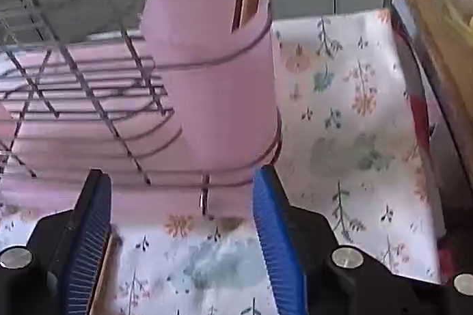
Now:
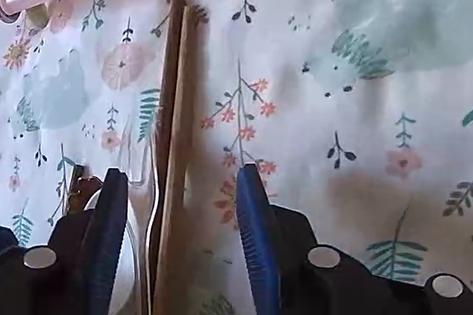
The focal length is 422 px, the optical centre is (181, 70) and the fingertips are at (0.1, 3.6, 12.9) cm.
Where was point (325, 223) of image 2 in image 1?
out of view
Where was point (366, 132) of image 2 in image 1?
[193, 312]
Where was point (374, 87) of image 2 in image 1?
[200, 292]
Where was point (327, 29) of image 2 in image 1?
[183, 261]
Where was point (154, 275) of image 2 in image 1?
out of view
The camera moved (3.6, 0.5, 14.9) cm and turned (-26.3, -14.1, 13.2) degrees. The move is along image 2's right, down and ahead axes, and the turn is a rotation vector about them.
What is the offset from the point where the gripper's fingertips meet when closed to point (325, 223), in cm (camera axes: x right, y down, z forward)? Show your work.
In image 1: out of view, so can't triangulate
Estimated depth ≈ 12.3 cm
Right of the camera ≈ 4.6 cm
Down from the camera ≈ 4.9 cm
Offset = (right, down, depth) - fingertips = (4.6, 4.9, 12.3) - (0.1, 3.6, 12.9) = (4.5, 1.3, -0.6) cm
Between the fingers? maybe
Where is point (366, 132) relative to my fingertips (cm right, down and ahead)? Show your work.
In image 1: (193, 312)
Lens distortion: too large to triangulate
Estimated depth ≈ 12.2 cm
Right of the camera ≈ 5.8 cm
Down from the camera ≈ 1.9 cm
Offset = (right, down, depth) - fingertips = (5.8, 1.9, 12.2) - (0.1, 3.6, 12.9) = (5.7, -1.7, -0.7) cm
Between the fingers? no
